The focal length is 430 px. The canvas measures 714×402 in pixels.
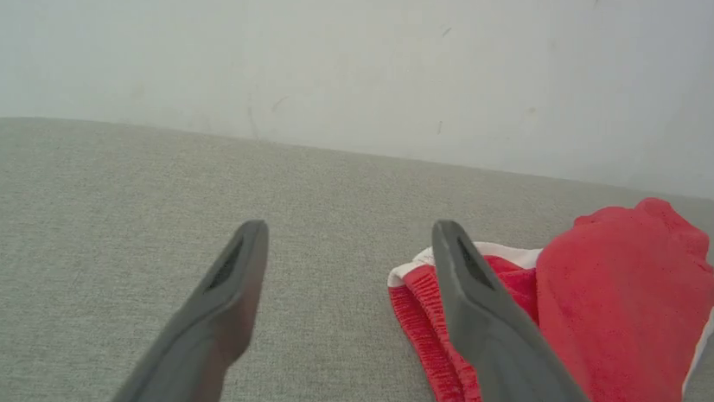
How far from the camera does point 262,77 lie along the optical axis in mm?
545

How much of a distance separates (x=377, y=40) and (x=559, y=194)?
28.3 centimetres

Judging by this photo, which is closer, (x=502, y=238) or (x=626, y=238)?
(x=626, y=238)

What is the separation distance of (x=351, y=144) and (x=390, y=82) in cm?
10.6

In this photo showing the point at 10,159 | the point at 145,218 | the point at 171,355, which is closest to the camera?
the point at 171,355

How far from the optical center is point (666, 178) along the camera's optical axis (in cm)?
68.6

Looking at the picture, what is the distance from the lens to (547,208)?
400 mm

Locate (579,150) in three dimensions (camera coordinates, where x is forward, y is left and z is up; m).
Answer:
(0.644, -0.341, 0.077)

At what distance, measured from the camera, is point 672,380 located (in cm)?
23.1

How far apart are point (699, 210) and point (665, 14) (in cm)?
26.2

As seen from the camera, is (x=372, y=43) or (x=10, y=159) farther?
(x=372, y=43)

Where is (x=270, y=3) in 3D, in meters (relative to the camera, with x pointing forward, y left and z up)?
(0.492, 0.102, 0.235)

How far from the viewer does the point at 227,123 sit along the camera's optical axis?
1.898 feet

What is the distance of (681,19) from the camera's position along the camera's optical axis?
531 mm

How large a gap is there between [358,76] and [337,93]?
0.120ft

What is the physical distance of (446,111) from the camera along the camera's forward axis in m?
0.589

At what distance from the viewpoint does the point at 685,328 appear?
0.264m

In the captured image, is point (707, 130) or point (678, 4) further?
point (707, 130)

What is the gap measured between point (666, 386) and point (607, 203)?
0.246m

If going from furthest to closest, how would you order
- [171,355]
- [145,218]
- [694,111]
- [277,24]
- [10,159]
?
[694,111], [277,24], [10,159], [145,218], [171,355]

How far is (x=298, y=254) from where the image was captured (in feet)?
0.933

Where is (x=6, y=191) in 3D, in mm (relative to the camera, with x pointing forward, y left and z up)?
(302, 250, 7)

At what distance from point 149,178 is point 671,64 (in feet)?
2.190
